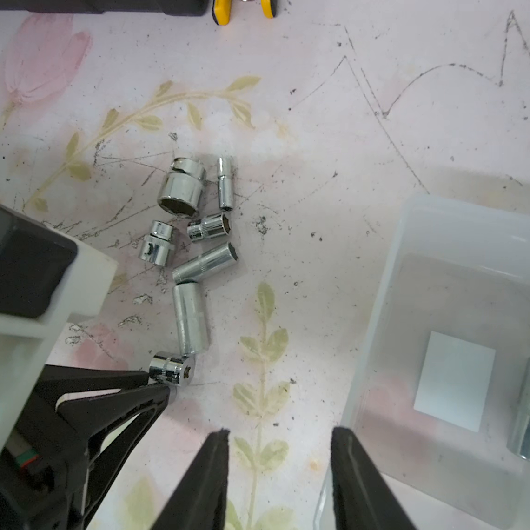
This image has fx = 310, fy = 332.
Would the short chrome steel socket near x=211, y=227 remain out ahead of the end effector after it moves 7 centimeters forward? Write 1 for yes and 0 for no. 1
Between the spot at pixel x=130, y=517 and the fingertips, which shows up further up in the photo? the fingertips
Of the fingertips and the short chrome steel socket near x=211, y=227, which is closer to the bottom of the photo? the fingertips
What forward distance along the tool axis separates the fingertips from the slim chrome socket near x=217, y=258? 13.9 centimeters
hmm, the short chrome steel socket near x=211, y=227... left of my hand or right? left
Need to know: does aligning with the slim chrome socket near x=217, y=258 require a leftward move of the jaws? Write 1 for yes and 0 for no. 1
